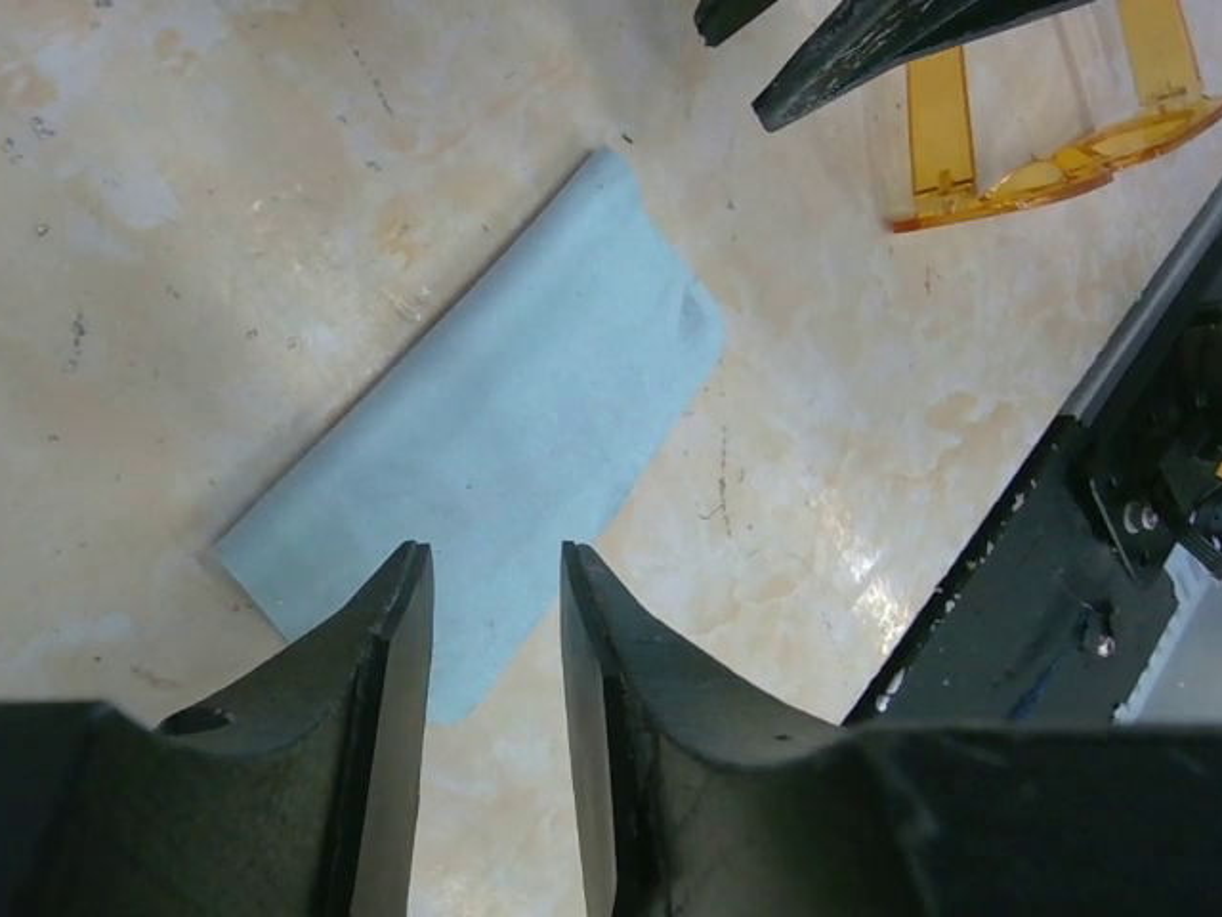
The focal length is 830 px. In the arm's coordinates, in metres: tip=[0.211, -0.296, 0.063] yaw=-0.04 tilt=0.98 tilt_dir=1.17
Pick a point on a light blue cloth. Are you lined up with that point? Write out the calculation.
Light blue cloth: at (484, 459)
Spot straight below the gripper: (396, 546)
Offset right in the image ≈ 0.022 m
Offset up in the image ≈ 0.020 m
Image right, in the arm's axes = (cos(yaw), sin(yaw)) = (cos(-0.04), sin(-0.04)) = (0.999, -0.040)
Image up, in the arm's axes = (-sin(yaw), cos(yaw)) = (0.040, 0.999)
Move = offset right × image right + offset up × image up = 0.022 × (0.999, -0.040) + 0.020 × (0.040, 0.999) = (0.023, 0.019) m
New position = tip + move = (0.211, -0.296) + (0.023, 0.019) = (0.234, -0.277) m
Length of the move = √(0.023² + 0.019²) = 0.030 m
Lined up (within 0.02 m)? 0.030 ≥ 0.02, so no
